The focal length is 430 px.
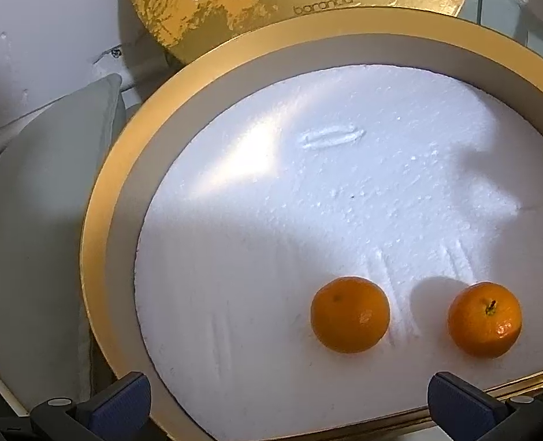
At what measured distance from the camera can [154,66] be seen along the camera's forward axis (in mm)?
526

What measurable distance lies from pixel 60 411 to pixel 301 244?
221 millimetres

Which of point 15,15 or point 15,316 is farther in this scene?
point 15,15

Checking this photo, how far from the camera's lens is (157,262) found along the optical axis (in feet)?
1.04

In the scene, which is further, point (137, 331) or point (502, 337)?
point (137, 331)

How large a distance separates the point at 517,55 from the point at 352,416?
0.28 meters

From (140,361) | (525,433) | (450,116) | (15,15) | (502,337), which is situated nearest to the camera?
(525,433)

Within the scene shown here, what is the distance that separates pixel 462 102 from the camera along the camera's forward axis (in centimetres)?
32.8

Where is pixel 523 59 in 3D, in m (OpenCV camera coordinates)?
(0.188, -0.130, 0.273)

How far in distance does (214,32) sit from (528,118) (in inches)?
11.41

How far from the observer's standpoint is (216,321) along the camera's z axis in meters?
0.28

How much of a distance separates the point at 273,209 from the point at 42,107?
0.43 m

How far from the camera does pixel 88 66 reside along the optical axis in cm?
50.6

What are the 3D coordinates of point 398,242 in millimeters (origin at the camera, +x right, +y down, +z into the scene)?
(83, 14, 275)

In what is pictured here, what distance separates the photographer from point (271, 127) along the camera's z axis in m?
0.36

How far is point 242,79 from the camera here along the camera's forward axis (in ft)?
1.21

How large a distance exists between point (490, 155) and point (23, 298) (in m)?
0.41

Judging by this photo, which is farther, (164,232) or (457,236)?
(164,232)

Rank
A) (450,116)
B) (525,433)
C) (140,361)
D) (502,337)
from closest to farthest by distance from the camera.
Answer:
(525,433)
(502,337)
(140,361)
(450,116)

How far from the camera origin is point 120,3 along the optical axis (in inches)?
17.50

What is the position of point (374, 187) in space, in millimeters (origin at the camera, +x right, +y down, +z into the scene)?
(73, -24, 303)

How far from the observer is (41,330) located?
31.8 centimetres

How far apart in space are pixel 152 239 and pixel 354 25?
0.24m
